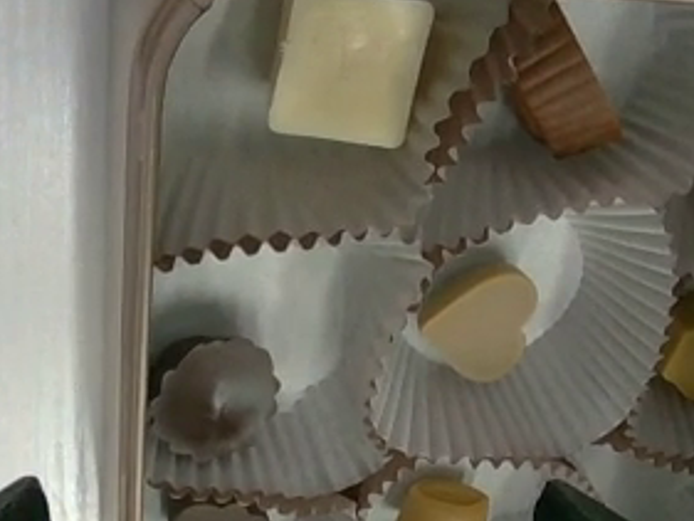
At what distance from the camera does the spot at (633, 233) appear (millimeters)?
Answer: 218 millimeters
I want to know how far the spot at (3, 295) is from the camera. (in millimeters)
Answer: 210 millimeters
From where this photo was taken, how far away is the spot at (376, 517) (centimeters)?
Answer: 27.3 centimeters
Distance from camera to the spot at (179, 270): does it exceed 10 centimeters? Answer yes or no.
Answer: yes
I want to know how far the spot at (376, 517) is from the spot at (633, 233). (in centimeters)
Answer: 11.1 centimeters
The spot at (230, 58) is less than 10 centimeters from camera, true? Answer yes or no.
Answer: no
